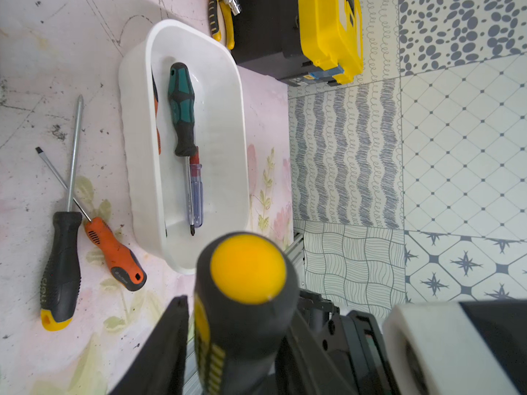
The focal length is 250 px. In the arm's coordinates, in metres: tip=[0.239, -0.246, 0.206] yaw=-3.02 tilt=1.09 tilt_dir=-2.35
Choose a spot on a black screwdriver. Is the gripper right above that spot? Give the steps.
Black screwdriver: pixel (61, 261)
Where the gripper would land: (36, 253)
Offset right in the image: about 0.010 m
Offset up in the image: about -0.005 m
Image right, in the arm's axes = (cos(yaw), sin(yaw)) = (cos(-3.02), sin(-3.02)) = (-0.993, -0.121)
Image up, in the arm's axes = (-sin(yaw), cos(yaw)) = (0.121, -0.993)
Move = offset right * image right + offset up * image up = 0.010 * (-0.993, -0.121) + (-0.005) * (0.121, -0.993) = (-0.011, 0.004) m
New position = tip + move = (0.239, -0.246) + (-0.011, 0.004) = (0.228, -0.242) m
Length of the move = sqrt((-0.011)^2 + 0.004^2) = 0.012 m
Lined up (within 0.02 m)? 0.012 < 0.02, so yes
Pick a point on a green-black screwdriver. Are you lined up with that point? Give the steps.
Green-black screwdriver: pixel (182, 109)
Where the gripper would land: (36, 253)
Offset right in the image: about 0.125 m
Offset up in the image: about 0.143 m
Image right, in the arm's axes = (cos(yaw), sin(yaw)) = (cos(-3.02), sin(-3.02)) = (-0.993, -0.121)
Image up, in the arm's axes = (-sin(yaw), cos(yaw)) = (0.121, -0.993)
Move = offset right * image right + offset up * image up = 0.125 * (-0.993, -0.121) + 0.143 * (0.121, -0.993) = (-0.107, -0.157) m
New position = tip + move = (0.239, -0.246) + (-0.107, -0.157) = (0.132, -0.403) m
Length of the move = sqrt((-0.107)^2 + (-0.157)^2) = 0.190 m
Lined up (within 0.02 m)? 0.190 >= 0.02, so no
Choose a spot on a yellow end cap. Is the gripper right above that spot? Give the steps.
Yellow end cap: pixel (247, 268)
Where the gripper would land: (36, 253)
Offset right in the image: about -0.029 m (measured parallel to the ground, though from here the point appears right of the landing spot)
Offset up in the image: about 0.024 m (measured parallel to the ground, though from here the point appears below the landing spot)
Image right, in the arm's axes = (cos(yaw), sin(yaw)) = (cos(-3.02), sin(-3.02)) = (-0.993, -0.121)
Image up, in the arm's axes = (-sin(yaw), cos(yaw)) = (0.121, -0.993)
Move = offset right * image right + offset up * image up = -0.029 * (-0.993, -0.121) + 0.024 * (0.121, -0.993) = (0.032, -0.020) m
New position = tip + move = (0.239, -0.246) + (0.032, -0.020) = (0.271, -0.266) m
Length of the move = sqrt(0.032^2 + (-0.020)^2) = 0.038 m
Lined up (within 0.02 m)? 0.038 >= 0.02, so no
